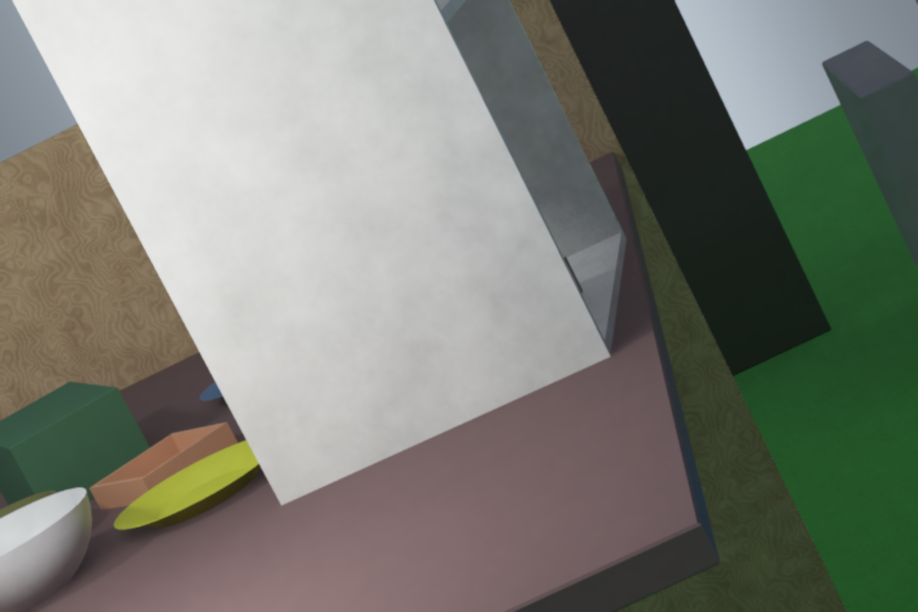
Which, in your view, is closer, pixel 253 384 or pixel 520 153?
pixel 253 384

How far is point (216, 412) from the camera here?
2520 mm

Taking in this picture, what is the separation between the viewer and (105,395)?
7.867 ft

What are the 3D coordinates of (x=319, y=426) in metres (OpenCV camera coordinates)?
(-0.117, 0.102, 1.943)

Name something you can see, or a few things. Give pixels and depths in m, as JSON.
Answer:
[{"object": "box", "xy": [67, 441], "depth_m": 2.383}]

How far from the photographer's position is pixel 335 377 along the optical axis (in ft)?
6.337

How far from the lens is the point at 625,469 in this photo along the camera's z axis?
157.8cm

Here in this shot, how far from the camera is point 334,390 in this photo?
1.934 m

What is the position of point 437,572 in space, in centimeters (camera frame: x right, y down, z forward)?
(-1.5, 18.1, 156.3)

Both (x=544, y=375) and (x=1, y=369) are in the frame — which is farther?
(x=1, y=369)

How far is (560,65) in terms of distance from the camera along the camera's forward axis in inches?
113.92

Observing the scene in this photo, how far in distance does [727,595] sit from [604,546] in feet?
5.339

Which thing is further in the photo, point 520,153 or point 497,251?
point 520,153

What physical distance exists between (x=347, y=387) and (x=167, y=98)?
0.926 ft

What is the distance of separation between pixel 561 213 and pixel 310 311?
47.4 cm

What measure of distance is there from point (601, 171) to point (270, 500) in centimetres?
93.3

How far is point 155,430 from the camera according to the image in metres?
2.595

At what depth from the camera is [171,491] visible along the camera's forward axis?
2.182 metres
